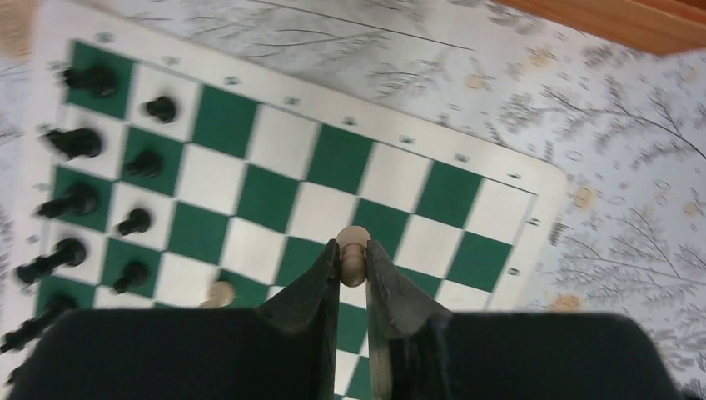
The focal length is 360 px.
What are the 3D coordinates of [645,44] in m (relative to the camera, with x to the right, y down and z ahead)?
(0.167, -0.092, 0.206)

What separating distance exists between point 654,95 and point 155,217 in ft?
1.064

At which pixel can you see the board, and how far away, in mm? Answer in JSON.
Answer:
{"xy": [266, 196], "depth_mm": 227}

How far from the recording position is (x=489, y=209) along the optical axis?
23.6cm

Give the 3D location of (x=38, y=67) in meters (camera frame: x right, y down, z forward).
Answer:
(-0.182, -0.079, 0.204)

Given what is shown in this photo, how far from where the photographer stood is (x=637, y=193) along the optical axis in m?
0.238

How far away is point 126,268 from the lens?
0.230 meters

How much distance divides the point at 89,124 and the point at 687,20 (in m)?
0.322

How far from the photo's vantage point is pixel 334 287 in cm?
10.0

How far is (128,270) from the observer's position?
0.752 ft

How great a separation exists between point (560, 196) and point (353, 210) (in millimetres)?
137

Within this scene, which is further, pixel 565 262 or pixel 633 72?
pixel 565 262

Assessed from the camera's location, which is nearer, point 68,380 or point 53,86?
point 68,380

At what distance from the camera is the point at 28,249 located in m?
0.230

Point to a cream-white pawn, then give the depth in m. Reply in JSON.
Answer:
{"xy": [354, 252], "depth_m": 0.134}

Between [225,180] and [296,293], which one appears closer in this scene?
[296,293]

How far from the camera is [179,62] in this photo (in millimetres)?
207

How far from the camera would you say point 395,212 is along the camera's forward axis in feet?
0.765

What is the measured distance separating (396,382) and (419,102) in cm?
18.7
